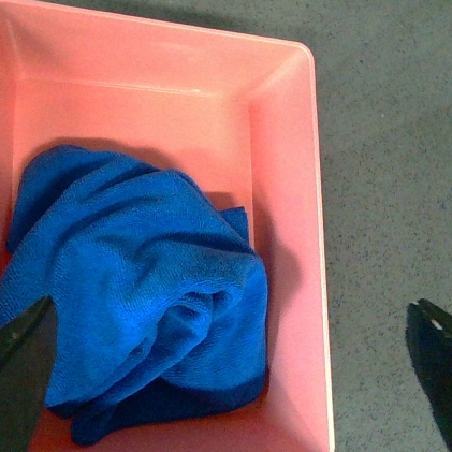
Is the fingertip distance to the towel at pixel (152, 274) shorter than 0.4 m?
Yes.

